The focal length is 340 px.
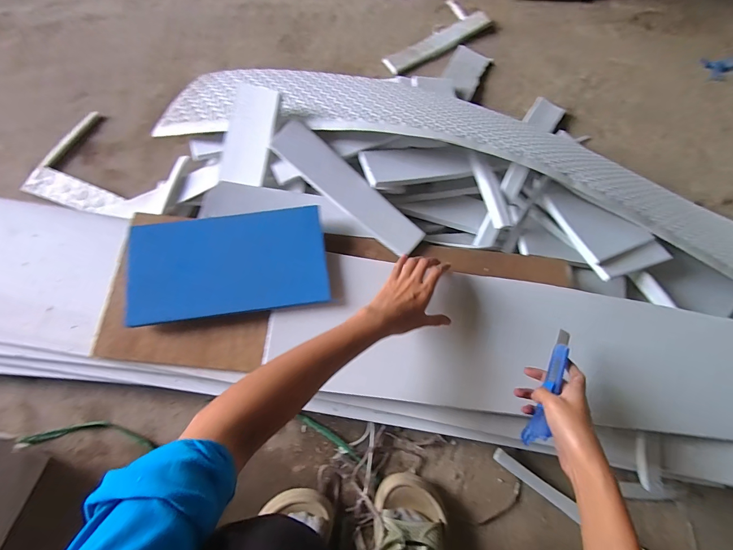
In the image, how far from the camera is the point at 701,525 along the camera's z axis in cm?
53.5

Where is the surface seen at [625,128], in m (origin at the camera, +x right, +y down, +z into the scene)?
(0.575, -0.326, 0.762)

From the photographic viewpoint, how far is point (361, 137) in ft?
1.87

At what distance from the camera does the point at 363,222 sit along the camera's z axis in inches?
22.27

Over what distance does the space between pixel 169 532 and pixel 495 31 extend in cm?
106.5

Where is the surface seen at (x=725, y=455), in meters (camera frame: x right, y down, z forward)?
(0.520, 0.262, 0.498)

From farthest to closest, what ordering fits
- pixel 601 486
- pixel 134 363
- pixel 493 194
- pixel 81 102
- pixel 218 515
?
pixel 81 102 → pixel 493 194 → pixel 134 363 → pixel 601 486 → pixel 218 515

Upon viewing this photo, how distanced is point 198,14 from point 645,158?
1.07 metres

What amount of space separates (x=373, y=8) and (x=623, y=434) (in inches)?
40.07

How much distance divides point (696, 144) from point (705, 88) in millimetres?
187

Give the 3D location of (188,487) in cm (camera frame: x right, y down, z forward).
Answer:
(-11.3, 13.5, 21.9)

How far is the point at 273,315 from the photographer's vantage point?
507mm

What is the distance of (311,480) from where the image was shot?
0.53 metres

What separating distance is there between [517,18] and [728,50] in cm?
53.3

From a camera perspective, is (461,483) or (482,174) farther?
(482,174)

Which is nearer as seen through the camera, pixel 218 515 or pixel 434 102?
pixel 218 515

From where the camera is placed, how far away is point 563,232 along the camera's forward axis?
1.944 ft

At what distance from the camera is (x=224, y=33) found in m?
0.81

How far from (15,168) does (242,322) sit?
1.963 feet

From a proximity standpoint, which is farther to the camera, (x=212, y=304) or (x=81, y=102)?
(x=81, y=102)

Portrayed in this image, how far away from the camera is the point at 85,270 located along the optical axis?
0.52 meters

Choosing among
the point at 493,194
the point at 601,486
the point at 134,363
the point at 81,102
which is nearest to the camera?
the point at 601,486

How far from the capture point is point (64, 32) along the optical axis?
0.80m
